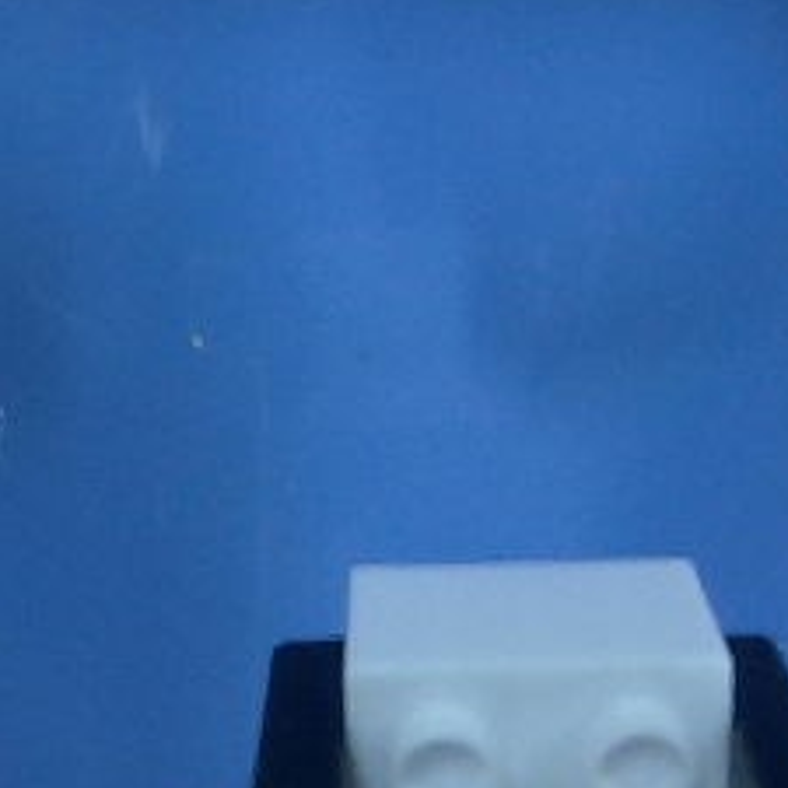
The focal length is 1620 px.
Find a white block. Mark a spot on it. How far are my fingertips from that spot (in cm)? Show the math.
Where the fingertips would meet: at (520, 739), depth ≈ 16.0 cm
White block: at (537, 709), depth ≈ 13.8 cm
Forward = object depth − fingertip depth = 13.8 − 16.0 = -2.2 cm
Right of the fingertips ≈ 0.0 cm
Down from the fingertips ≈ -1.1 cm
Straight-line distance = √(forward² + right² + down²) = √((-2.2)² + 0.0² + (-1.1)²) = 2.5 cm
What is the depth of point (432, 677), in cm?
13.7
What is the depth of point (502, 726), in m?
0.14
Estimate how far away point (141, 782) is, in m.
0.22
